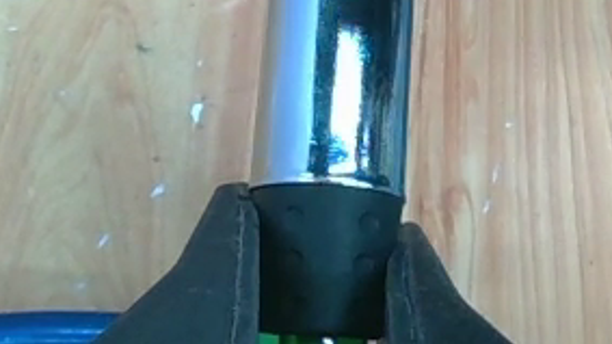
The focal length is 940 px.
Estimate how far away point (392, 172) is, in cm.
12.5
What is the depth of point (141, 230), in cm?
27.2
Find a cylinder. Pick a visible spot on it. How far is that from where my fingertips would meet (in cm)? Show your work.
Where the fingertips would meet: at (336, 232), depth ≈ 14.9 cm
Cylinder: at (340, 3), depth ≈ 12.7 cm
Ahead = object depth − fingertip depth = 12.7 − 14.9 = -2.2 cm
Right of the fingertips ≈ 0.1 cm
Down from the fingertips ≈ -3.4 cm
Straight-line distance = √(ahead² + right² + down²) = √((-2.2)² + 0.1² + (-3.4)²) = 4.1 cm
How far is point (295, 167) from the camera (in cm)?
12.2
